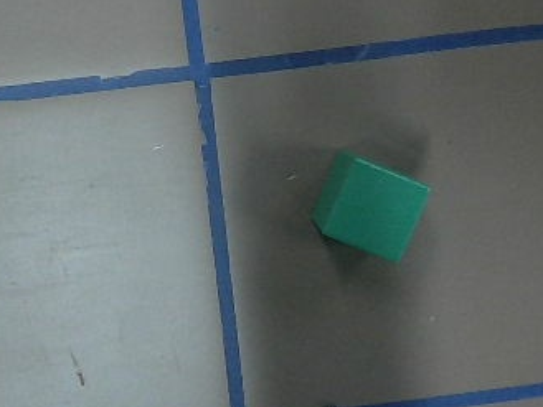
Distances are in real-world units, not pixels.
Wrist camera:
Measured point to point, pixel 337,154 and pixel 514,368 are 19.0 cm apart.
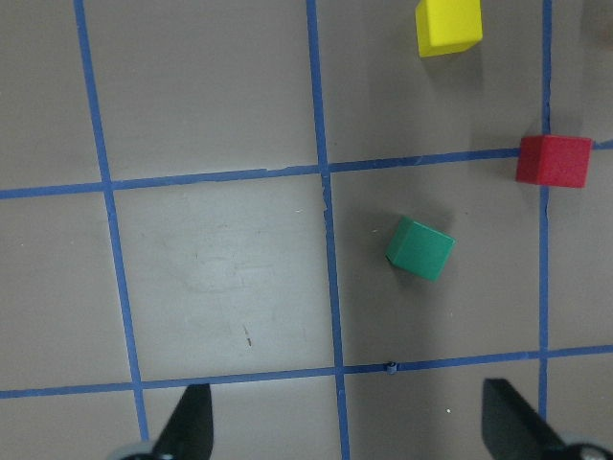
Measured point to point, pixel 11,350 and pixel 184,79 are 37.4 cm apart.
